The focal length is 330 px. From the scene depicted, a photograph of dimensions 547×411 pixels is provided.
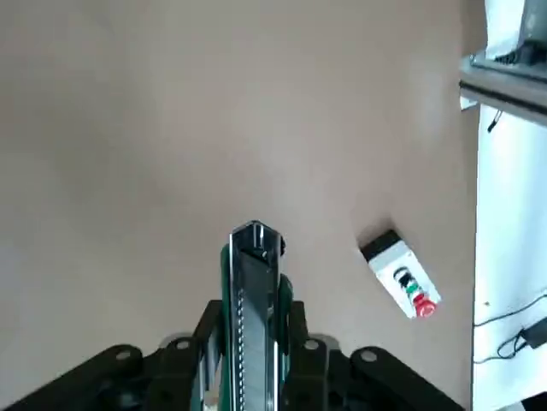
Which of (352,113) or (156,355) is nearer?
(156,355)

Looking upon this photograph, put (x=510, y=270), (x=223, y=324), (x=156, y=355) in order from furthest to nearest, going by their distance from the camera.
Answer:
(x=510, y=270), (x=223, y=324), (x=156, y=355)

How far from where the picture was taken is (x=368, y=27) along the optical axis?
0.404 meters

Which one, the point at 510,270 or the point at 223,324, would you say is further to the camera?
the point at 510,270

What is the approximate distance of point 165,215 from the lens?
1.570ft

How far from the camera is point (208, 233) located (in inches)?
20.03

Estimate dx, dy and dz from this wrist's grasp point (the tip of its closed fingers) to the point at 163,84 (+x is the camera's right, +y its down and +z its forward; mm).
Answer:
(-123, -199, 234)

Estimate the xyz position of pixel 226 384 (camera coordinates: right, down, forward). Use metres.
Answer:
(-0.021, 0.074, 0.141)

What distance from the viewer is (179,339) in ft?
0.362

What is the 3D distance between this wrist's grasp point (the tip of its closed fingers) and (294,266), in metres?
0.427

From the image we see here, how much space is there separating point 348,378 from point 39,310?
1.910 ft

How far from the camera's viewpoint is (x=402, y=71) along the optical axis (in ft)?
1.445

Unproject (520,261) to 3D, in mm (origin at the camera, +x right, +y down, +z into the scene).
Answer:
(531, 111, 709)

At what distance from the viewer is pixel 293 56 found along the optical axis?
15.89 inches

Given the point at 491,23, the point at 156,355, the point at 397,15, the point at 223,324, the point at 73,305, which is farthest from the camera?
the point at 73,305

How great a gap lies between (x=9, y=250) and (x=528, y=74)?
0.731m

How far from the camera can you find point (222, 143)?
0.441 metres

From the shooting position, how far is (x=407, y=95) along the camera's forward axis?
459 mm

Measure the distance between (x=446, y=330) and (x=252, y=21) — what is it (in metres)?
0.782

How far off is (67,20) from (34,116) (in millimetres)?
116

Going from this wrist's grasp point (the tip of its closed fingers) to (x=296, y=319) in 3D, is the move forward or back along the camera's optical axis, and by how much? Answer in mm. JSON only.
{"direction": "back", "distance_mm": 27}

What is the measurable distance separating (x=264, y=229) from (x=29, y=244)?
1.533 ft

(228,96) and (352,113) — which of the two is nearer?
(228,96)

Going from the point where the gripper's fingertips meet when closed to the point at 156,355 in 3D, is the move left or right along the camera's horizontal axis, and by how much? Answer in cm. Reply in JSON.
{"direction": "left", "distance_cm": 3.1}

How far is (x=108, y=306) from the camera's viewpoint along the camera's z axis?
540 millimetres

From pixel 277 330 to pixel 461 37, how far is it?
0.474 metres

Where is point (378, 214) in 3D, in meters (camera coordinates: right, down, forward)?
(0.174, 0.007, 0.558)
